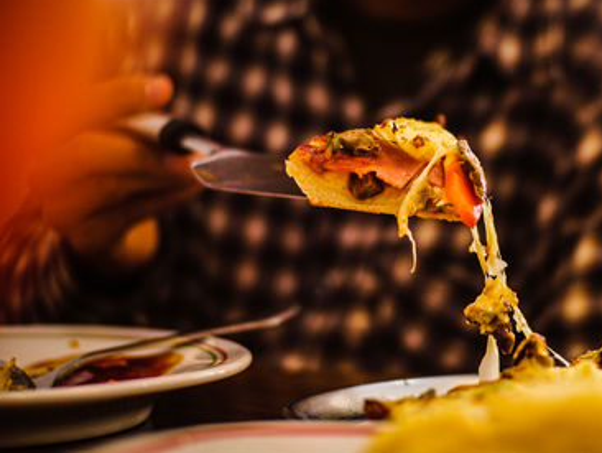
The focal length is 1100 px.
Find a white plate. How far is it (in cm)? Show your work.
Pixel: (372, 391)
Endpoints: (290, 412), (476, 374)
Size in the image = √((476 - 290)² + (412 - 374)²) = 190 px
Physical size ≈ 10.0 cm
Depth = focal length × physical size / size in the image = 1100 × 10.0 / 190 = 57.9 cm
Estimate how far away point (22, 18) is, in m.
0.732
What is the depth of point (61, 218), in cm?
86.1
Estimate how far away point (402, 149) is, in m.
0.623
